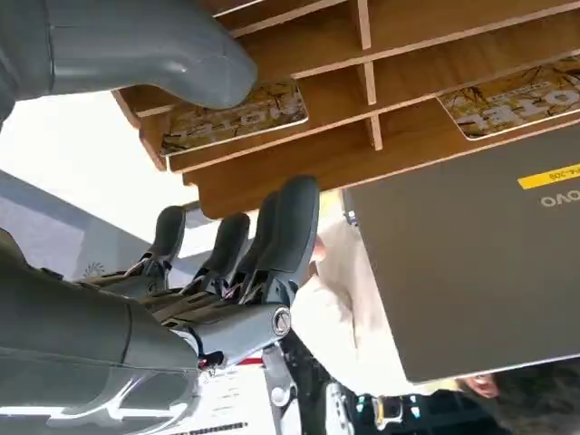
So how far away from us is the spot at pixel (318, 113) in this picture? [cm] approximately 18.1 cm
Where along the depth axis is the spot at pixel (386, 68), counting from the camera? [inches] approximately 7.3 in
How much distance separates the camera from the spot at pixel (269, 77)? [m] approximately 0.151 m
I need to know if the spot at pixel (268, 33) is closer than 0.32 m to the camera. yes
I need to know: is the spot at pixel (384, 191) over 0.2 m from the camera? yes
